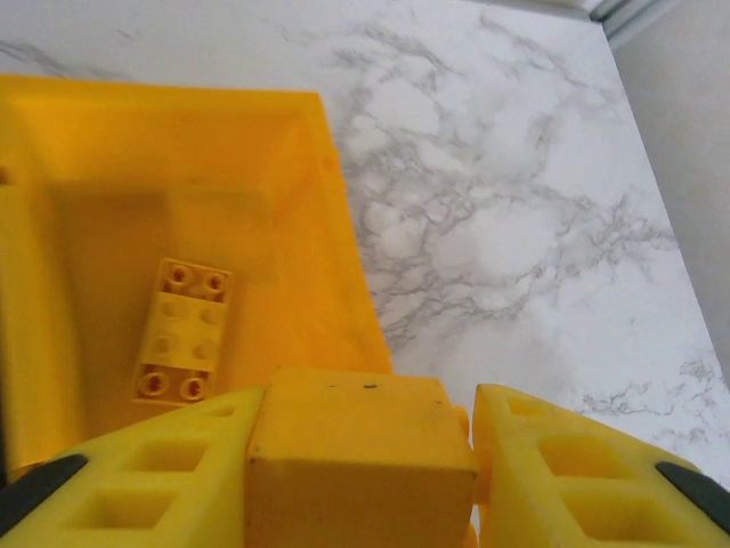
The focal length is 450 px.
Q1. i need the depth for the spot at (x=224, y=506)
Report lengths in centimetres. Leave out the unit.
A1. 6.4

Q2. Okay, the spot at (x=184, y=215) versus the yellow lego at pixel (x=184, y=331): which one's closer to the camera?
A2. yellow lego at pixel (x=184, y=331)

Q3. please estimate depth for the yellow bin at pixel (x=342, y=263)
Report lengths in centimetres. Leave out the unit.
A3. 18.4

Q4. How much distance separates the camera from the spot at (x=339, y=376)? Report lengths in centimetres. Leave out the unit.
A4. 9.2

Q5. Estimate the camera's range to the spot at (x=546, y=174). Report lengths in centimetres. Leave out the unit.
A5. 36.4

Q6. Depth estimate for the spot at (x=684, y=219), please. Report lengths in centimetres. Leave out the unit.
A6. 45.4

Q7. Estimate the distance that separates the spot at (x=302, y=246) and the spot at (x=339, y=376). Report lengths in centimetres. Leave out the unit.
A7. 13.6

